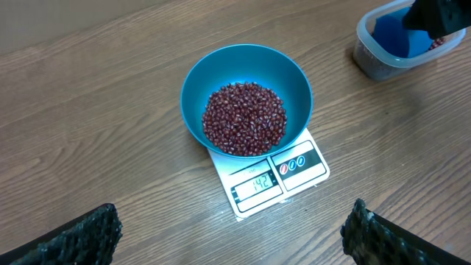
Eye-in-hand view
Question: which way to nudge the arm for the blue scoop at <405, 43>, left or right
Answer: right

Question: Test item: indicate whether the white scale at <262, 180> is located left or right of the gripper.
Answer: right

Question: How far sideways must you move the gripper to be aligned with the round teal-blue bowl at <241, 62>?
Answer: right 0.007 m

